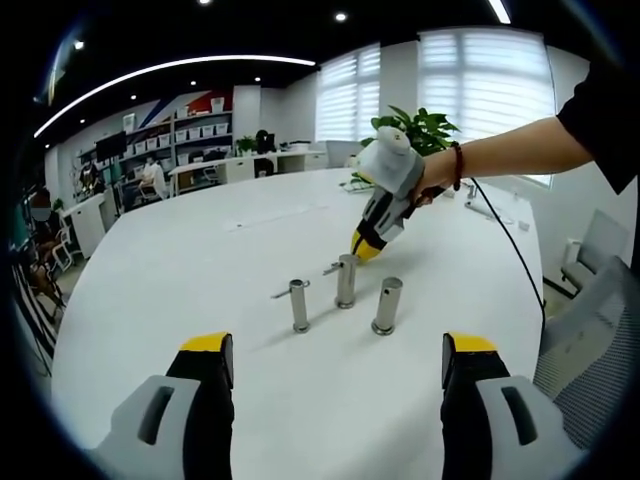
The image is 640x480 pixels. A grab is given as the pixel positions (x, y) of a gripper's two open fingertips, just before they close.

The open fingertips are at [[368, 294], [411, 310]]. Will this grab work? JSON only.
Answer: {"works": true}

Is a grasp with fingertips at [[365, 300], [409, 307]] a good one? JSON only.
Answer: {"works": true}

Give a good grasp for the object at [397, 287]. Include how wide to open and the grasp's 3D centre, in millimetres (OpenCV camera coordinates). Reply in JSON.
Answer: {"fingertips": [[365, 304], [409, 309]], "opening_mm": 46, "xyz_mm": [56, 65, 202]}

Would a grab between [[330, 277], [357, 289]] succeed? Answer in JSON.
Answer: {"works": true}

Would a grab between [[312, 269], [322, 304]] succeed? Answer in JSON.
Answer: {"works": false, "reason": "blocked"}

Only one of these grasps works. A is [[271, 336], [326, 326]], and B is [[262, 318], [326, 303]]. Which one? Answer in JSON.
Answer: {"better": "B", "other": "misses"}

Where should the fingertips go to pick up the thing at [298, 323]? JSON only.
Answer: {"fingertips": [[280, 325], [306, 293]]}

